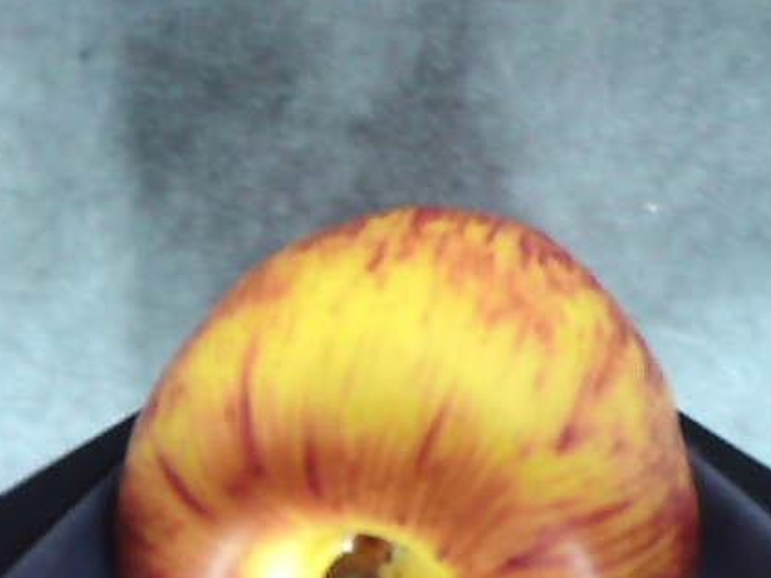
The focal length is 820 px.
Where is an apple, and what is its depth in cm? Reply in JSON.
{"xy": [412, 430], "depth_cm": 8.0}
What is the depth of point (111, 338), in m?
0.146
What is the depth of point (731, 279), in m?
0.152
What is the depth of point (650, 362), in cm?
9.7
